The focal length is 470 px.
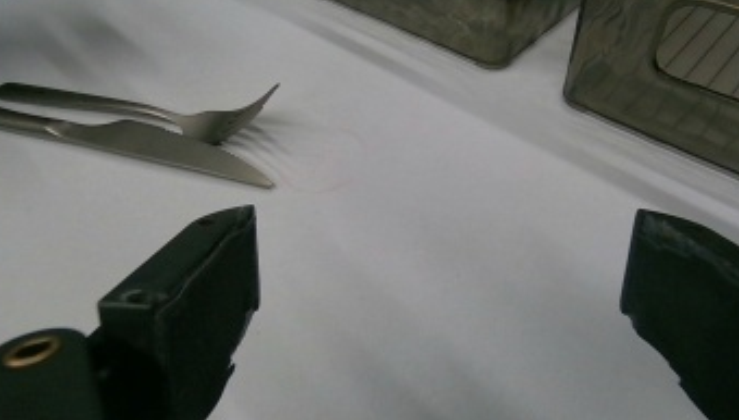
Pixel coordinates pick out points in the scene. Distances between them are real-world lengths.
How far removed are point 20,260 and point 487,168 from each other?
0.194 meters

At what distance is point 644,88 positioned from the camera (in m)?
0.178

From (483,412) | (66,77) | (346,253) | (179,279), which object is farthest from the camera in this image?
(66,77)

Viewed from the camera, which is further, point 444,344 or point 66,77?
point 66,77

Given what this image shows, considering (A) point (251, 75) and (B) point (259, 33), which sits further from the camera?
(B) point (259, 33)

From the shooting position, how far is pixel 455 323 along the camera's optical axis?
15.4cm

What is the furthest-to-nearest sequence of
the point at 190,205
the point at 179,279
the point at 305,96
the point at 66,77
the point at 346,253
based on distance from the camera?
the point at 66,77, the point at 305,96, the point at 190,205, the point at 346,253, the point at 179,279

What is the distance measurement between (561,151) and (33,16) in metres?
0.367

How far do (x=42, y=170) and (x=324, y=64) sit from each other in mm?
147

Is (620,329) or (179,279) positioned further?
(620,329)

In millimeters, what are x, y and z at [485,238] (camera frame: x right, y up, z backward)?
(43, -10, -172)

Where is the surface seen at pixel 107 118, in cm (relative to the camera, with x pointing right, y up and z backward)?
(-13.5, 4.7, -24.8)

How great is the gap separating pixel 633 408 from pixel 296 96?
193 millimetres

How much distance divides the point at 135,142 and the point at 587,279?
8.10 inches

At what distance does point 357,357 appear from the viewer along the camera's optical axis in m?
0.152

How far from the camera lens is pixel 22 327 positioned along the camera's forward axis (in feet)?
0.582

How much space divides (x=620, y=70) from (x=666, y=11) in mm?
29

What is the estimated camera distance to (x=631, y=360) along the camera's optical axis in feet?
0.453

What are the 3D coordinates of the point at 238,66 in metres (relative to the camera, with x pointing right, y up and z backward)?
(-0.073, 0.080, -0.266)

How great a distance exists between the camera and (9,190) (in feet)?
0.741

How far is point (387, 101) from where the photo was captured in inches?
9.02

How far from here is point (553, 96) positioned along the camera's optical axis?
21.4 centimetres

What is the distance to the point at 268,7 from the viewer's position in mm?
304
